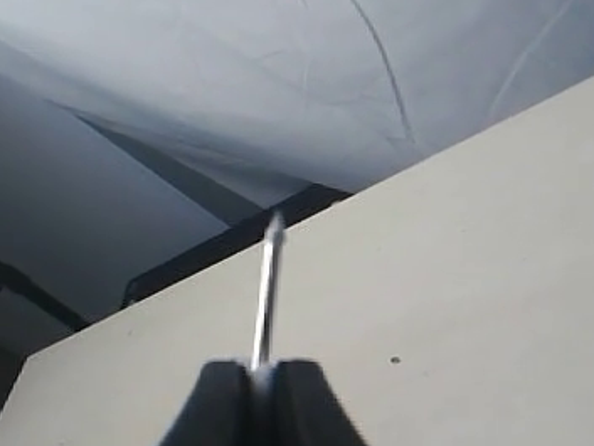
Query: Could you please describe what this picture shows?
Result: A thin metal rod with a pointed tip extends from a blurry dark holder over a pale, flat surface, with draped whitish sheeting behind it.
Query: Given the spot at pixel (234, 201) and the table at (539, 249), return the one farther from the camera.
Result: The spot at pixel (234, 201)
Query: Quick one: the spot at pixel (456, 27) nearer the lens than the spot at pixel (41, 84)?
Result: Yes
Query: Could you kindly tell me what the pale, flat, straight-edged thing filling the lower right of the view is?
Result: It appears to be a tabletop.
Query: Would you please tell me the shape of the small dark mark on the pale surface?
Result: Roughly oval.
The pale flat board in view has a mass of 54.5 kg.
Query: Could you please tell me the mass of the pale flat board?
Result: The pale flat board has a mass of 54.5 kg.
